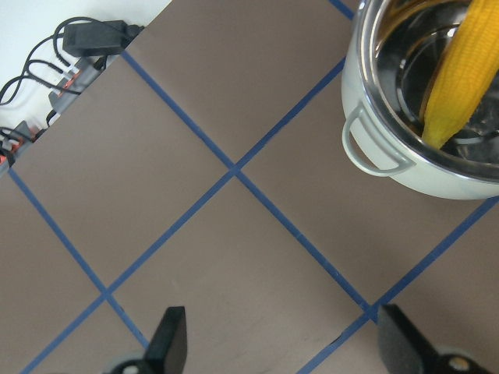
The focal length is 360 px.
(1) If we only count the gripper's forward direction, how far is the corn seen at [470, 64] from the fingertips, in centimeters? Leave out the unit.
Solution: 19.4
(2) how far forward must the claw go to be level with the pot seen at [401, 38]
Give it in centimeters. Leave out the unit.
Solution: 24.8
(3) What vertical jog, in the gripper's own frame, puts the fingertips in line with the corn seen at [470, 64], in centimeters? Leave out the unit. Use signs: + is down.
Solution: -15.5
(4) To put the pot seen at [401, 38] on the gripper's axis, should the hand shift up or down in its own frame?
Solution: up
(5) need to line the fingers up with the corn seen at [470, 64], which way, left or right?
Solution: right
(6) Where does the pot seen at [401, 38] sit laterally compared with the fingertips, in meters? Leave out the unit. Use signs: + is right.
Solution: +0.148
